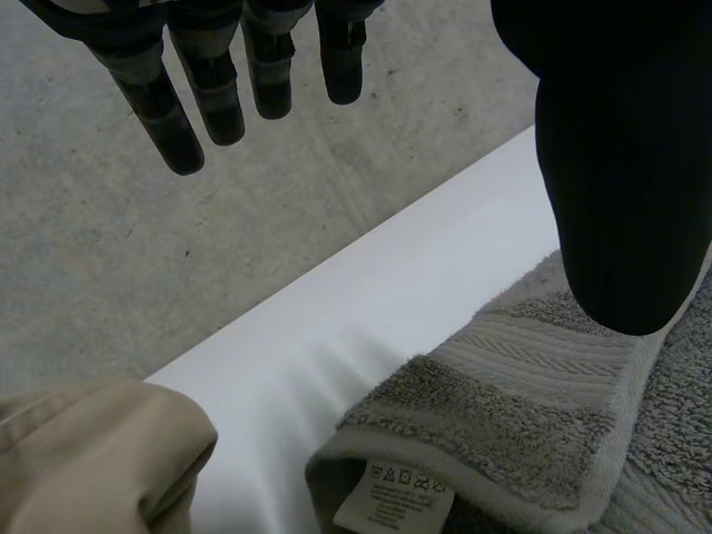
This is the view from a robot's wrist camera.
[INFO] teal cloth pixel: Not found.
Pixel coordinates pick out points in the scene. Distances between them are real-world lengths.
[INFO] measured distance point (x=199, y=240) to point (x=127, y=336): 13.8 cm.
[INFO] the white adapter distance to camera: Not in view.
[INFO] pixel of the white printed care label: (x=395, y=495)
